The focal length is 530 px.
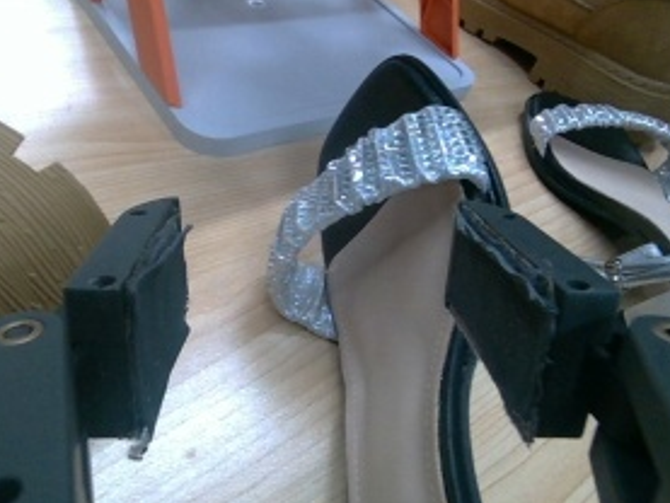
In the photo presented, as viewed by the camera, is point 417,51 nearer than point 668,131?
No

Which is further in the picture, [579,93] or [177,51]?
[579,93]

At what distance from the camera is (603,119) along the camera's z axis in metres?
0.34

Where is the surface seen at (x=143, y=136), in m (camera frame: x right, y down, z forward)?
(-0.099, -0.060, 0.264)

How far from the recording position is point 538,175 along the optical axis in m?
0.36

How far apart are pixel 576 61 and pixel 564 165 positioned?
0.12 metres

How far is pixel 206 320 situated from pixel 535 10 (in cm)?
37.7

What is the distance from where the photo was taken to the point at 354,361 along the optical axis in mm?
203

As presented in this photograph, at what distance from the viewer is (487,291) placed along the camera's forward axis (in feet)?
0.31

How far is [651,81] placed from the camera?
0.39 metres

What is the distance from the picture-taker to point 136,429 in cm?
7.7

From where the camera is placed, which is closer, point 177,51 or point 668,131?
point 177,51

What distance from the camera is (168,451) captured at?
0.17m

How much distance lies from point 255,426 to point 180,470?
3.0 centimetres

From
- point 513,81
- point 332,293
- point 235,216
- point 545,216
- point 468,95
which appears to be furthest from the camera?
point 513,81

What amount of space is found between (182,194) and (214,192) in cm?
1.6

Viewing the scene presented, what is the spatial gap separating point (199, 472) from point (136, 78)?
216 millimetres

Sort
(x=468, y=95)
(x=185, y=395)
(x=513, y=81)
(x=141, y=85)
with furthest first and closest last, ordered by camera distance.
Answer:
1. (x=513, y=81)
2. (x=468, y=95)
3. (x=141, y=85)
4. (x=185, y=395)

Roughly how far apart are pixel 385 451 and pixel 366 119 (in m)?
0.12

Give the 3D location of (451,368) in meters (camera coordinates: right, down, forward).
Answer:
(0.034, 0.035, 0.161)

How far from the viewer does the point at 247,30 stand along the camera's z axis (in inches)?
13.69

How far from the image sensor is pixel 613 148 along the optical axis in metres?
0.38

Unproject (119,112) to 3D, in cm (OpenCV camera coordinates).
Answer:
(-11.5, -7.4, 26.9)
